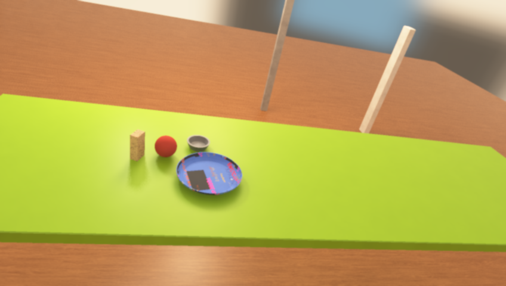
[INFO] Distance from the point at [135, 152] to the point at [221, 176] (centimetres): 21.7 cm
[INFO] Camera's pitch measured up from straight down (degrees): 59 deg
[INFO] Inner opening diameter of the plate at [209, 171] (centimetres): 15.9 cm
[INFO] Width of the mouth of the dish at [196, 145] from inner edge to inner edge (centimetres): 5.5 cm
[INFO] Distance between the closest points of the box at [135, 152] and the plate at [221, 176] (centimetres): 9.9 cm
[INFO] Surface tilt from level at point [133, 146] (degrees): 90 deg
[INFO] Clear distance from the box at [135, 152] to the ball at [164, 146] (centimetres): 2.3 cm
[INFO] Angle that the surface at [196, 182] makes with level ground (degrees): 0 deg
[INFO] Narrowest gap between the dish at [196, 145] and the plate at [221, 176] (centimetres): 2.4 cm
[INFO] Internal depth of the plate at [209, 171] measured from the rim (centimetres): 1.6 cm
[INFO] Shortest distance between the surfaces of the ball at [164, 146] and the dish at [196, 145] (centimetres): 4.0 cm
